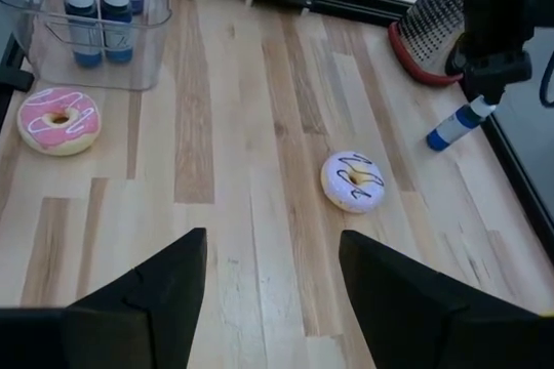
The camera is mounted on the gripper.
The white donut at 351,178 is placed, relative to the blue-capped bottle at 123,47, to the right in this shot.
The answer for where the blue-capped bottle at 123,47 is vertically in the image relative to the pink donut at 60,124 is up.
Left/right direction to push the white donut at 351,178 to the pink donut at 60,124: left.
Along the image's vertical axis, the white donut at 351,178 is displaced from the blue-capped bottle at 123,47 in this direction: down.
